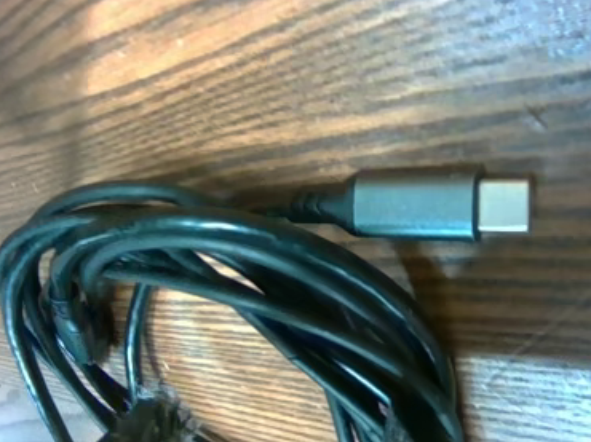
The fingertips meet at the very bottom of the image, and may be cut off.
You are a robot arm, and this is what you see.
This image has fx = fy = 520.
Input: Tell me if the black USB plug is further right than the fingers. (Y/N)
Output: Y
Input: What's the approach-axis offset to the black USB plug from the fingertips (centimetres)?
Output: around 0.5cm
